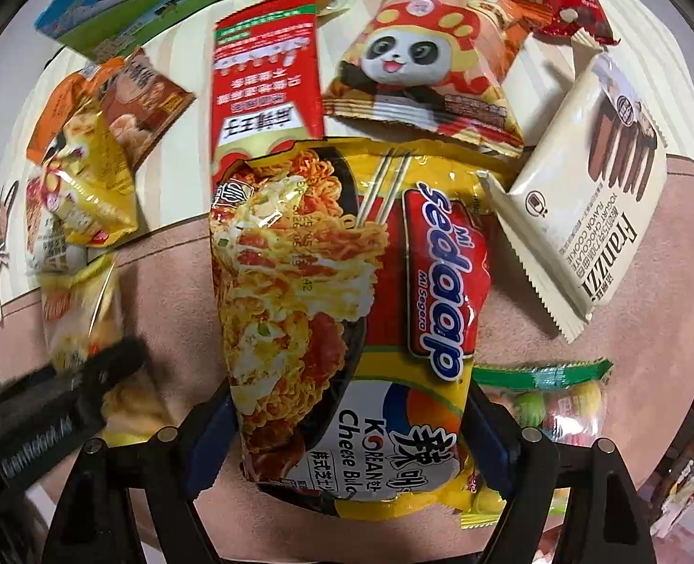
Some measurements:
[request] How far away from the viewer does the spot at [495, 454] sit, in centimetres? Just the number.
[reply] 6.7
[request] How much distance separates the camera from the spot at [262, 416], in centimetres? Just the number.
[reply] 8.7
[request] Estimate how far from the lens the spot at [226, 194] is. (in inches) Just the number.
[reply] 4.0
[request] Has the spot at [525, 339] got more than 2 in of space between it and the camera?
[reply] Yes
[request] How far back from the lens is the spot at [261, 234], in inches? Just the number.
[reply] 3.6
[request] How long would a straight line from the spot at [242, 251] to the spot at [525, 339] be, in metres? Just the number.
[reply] 0.140
